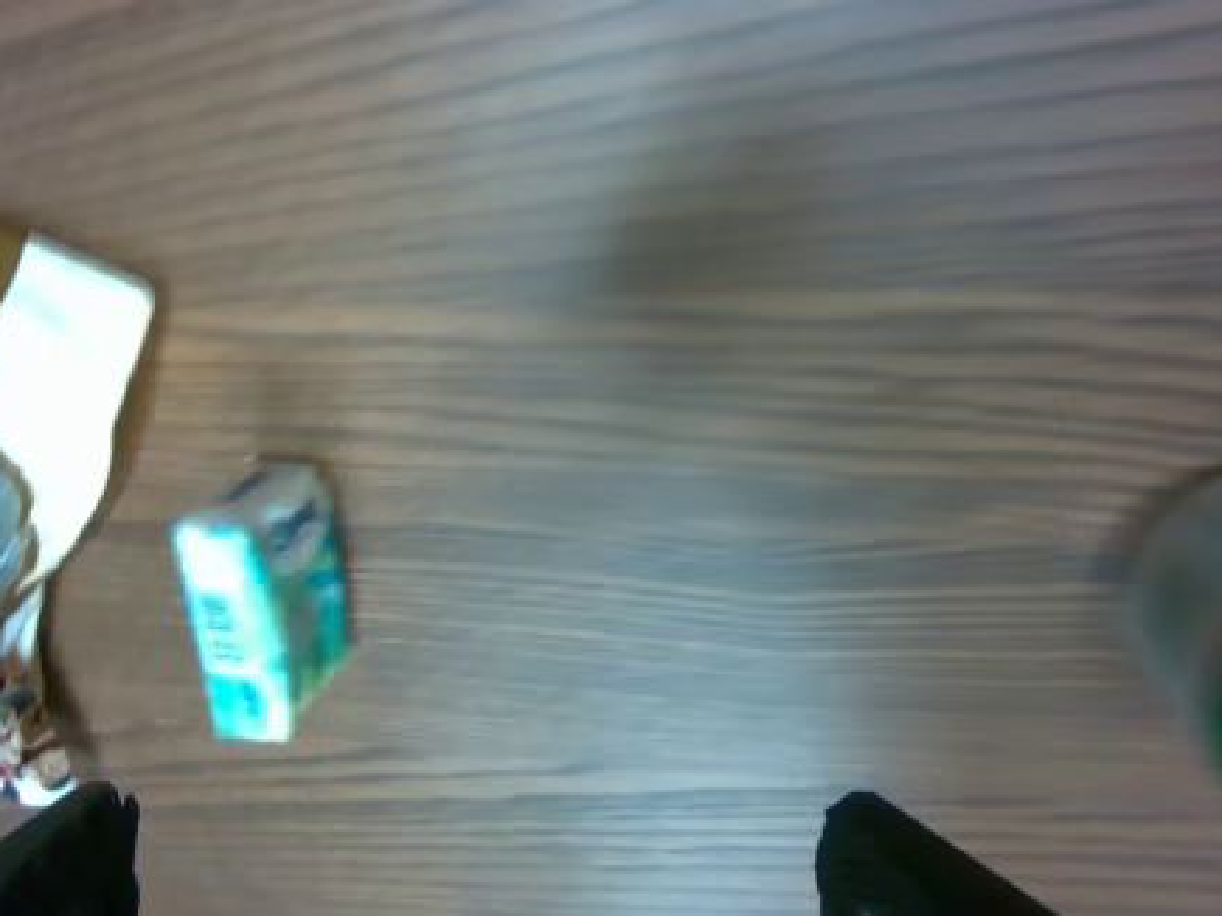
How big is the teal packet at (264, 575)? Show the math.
Real size: about 7.8 cm
Opposite edges: (245, 478), (294, 723)
Size in the image = sqrt((294 - 245)^2 + (723 - 478)^2) = 250 px
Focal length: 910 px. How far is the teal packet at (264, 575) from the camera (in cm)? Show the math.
Depth = focal length * real size / size in the image = 910 * 7.8 / 250 = 28.4 cm
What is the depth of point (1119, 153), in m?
0.21
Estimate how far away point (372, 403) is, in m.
0.28
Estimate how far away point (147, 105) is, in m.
0.26
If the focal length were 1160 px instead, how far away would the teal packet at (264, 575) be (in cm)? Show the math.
Depth = focal length * real size / size in the image = 1160 * 7.8 / 250 = 36.2 cm
